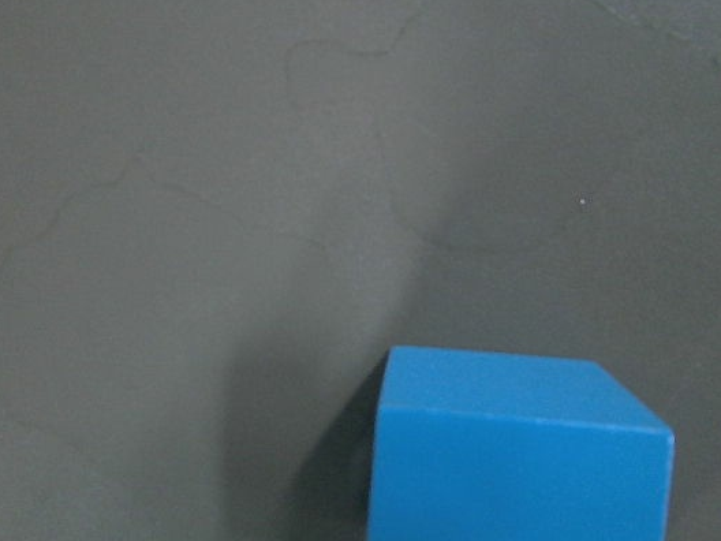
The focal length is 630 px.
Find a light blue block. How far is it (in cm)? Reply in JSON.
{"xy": [520, 463], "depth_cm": 10.5}
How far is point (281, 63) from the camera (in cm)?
15.5
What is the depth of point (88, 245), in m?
0.158
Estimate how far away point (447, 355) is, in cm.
14.8
